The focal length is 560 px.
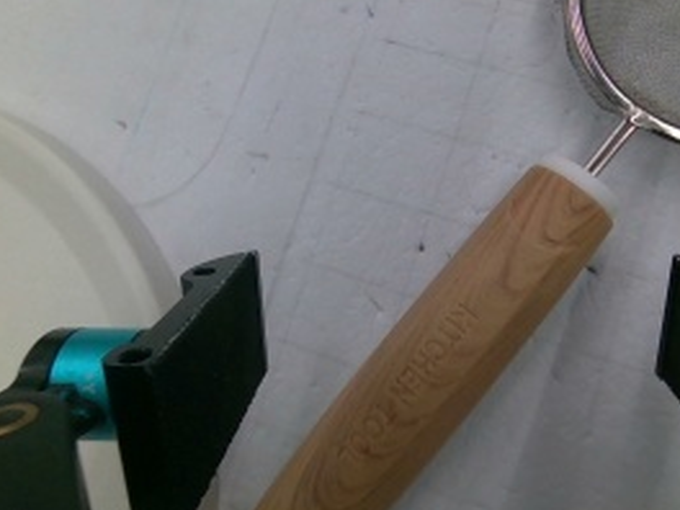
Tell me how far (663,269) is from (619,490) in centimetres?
4.9

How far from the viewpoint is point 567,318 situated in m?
0.120

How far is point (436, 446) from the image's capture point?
0.365ft

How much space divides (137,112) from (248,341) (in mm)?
85

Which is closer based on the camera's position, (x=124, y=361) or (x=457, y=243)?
(x=124, y=361)

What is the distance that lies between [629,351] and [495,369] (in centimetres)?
3.3

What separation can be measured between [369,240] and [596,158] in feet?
0.184

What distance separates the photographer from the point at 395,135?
137 mm

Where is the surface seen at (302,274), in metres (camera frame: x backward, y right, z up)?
(-0.136, -0.008, -0.005)

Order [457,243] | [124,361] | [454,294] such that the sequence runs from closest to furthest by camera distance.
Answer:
[124,361]
[454,294]
[457,243]

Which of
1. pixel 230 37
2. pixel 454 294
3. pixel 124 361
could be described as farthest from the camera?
pixel 230 37

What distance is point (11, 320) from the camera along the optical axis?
14.0cm

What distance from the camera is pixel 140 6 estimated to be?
161mm

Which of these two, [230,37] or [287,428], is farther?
[230,37]

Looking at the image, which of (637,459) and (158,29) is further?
(158,29)

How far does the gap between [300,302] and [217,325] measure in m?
0.048

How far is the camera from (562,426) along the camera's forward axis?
11.6 centimetres

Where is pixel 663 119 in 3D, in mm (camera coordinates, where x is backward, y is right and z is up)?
(-119, 73, 31)

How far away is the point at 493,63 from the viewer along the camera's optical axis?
0.442 feet

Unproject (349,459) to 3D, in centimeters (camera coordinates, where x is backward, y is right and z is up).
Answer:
(-11.0, 0.2, -4.0)

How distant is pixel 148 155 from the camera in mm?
151

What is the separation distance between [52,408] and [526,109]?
113 millimetres

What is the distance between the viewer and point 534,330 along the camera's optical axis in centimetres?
11.1
